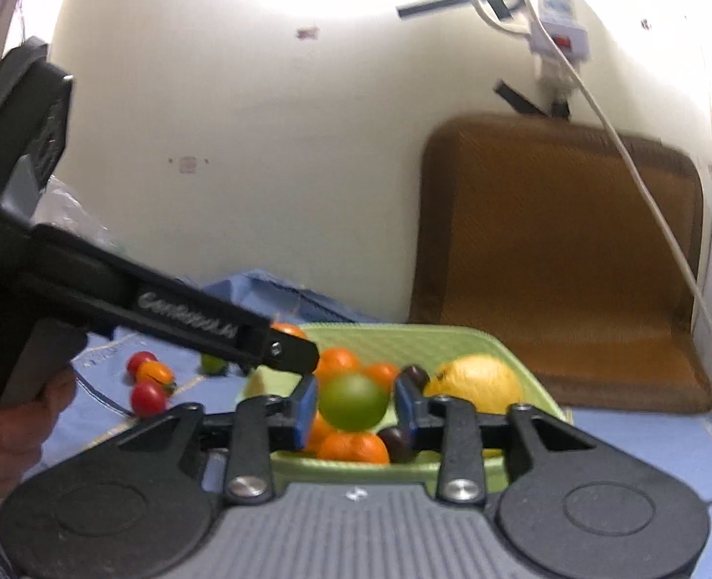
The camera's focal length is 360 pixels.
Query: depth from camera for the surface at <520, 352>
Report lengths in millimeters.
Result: 342 mm
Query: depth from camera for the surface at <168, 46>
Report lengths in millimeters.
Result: 435 mm
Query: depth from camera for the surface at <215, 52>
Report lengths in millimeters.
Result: 419 mm
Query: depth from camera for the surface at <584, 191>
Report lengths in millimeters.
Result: 318 mm
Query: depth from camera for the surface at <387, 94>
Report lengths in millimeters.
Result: 376 mm
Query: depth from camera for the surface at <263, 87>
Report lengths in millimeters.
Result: 415 mm
